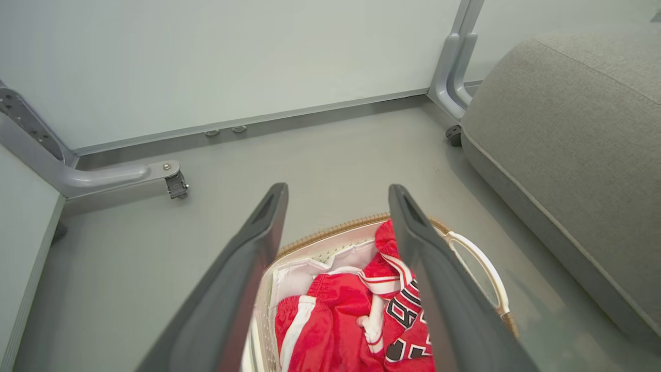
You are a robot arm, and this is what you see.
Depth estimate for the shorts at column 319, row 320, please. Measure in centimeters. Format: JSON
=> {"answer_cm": 30.1}
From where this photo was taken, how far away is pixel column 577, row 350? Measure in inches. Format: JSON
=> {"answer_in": 15.6}
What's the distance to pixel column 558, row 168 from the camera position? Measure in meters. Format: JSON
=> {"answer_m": 0.401}
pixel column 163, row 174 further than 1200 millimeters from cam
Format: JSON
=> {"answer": false}
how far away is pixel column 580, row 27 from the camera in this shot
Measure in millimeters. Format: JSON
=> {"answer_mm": 789}
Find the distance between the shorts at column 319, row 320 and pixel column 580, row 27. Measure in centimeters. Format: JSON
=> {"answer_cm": 118.0}
